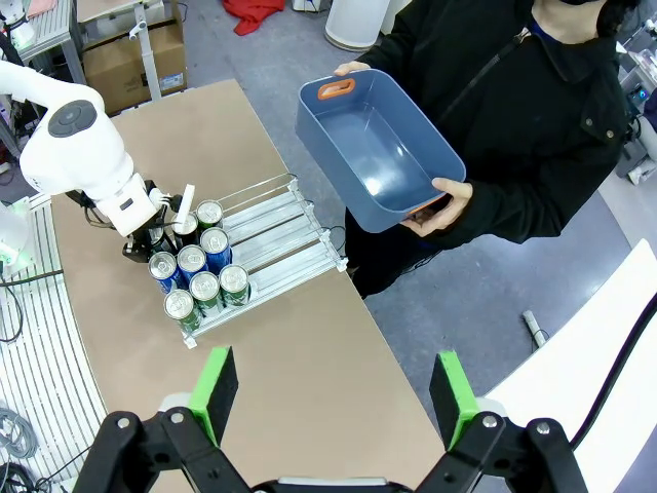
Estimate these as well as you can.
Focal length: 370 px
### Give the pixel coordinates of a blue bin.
x=376, y=154

